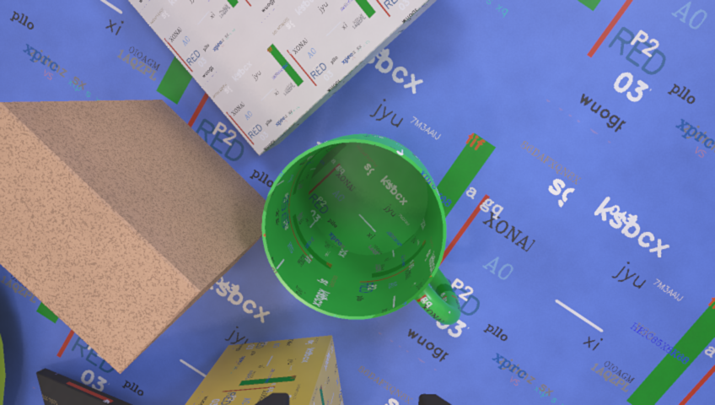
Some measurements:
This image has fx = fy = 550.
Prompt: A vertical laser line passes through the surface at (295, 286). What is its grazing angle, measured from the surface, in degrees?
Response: 1

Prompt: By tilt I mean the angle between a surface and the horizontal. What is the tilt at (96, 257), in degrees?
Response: 0

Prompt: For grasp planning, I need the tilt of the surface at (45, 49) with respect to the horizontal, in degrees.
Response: 0

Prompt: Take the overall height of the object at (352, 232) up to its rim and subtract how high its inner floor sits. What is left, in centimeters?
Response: 9

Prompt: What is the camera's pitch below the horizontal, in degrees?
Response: 78

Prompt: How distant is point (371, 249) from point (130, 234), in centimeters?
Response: 16

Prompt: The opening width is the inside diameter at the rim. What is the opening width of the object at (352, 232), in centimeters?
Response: 8

